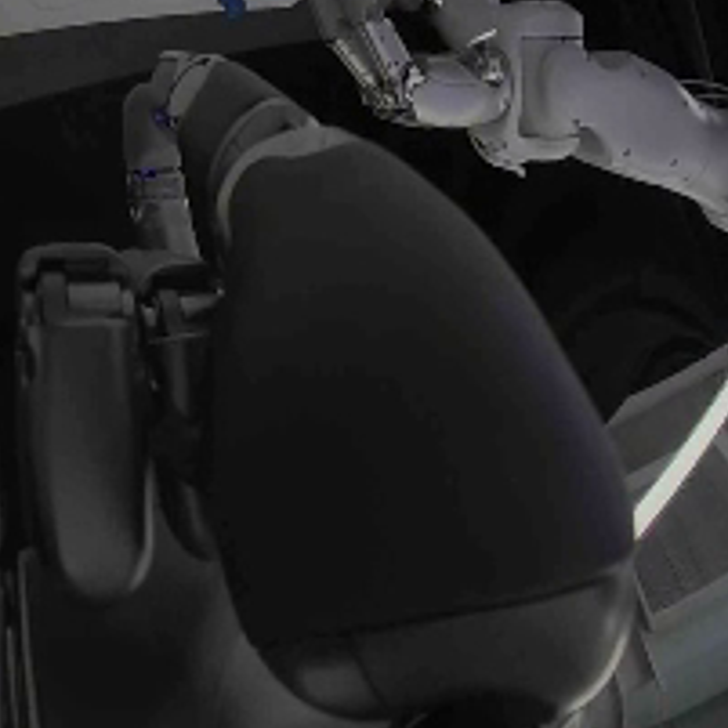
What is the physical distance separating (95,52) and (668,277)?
4.775 feet

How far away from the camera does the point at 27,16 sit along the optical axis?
0.584 ft

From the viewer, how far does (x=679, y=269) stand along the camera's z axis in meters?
1.278

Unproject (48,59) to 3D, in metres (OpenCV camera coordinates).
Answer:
(-0.205, -0.153, 0.245)

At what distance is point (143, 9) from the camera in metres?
0.253

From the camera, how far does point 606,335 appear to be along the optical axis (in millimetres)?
1281

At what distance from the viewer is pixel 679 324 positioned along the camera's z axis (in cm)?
135.1

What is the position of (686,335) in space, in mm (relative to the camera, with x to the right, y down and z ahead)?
(997, -15, 1378)

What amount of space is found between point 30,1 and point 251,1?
0.241m

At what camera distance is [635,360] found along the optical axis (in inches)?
53.10

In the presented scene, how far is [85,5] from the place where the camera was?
205 mm

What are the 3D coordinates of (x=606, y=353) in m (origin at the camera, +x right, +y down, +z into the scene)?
(0.674, 0.005, 1.308)

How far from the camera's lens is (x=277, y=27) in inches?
19.32

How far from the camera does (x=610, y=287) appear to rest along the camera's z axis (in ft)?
4.025
